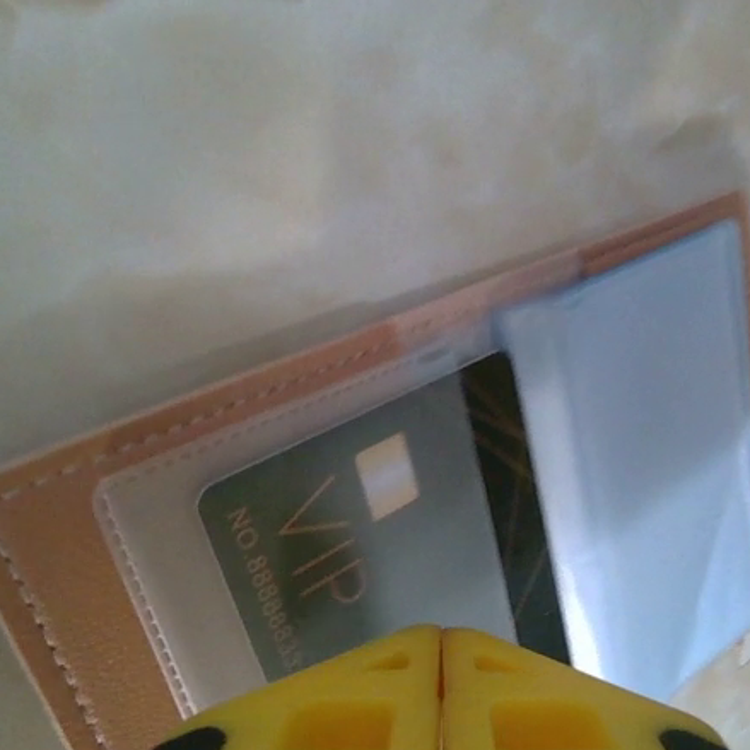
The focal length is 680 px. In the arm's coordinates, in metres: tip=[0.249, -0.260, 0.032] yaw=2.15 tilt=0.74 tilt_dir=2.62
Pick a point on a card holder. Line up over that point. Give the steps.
Card holder: pixel (77, 573)
Spot straight below the gripper: (395, 632)
Gap right in the image ≈ -0.041 m
Gap up in the image ≈ 0.017 m
Image right, in the arm's axes = (cos(yaw), sin(yaw)) = (cos(2.15), sin(2.15)) = (-0.547, 0.837)
Image up, in the arm's axes = (-sin(yaw), cos(yaw)) = (-0.837, -0.547)
Move = gap right * image right + gap up * image up = -0.041 * (-0.547, 0.837) + 0.017 * (-0.837, -0.547) = (0.008, -0.044) m
New position = tip + move = (0.249, -0.260) + (0.008, -0.044) = (0.257, -0.304) m
Length of the move = sqrt(0.008^2 + (-0.044)^2) = 0.045 m
Lined up already (within 0.02 m)? 0.045 >= 0.02, so no
